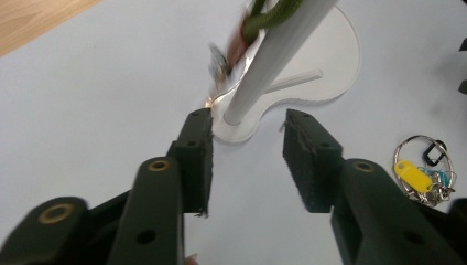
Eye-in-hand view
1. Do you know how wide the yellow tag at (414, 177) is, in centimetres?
2.2 centimetres
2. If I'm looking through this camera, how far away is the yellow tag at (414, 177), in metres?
0.292 metres
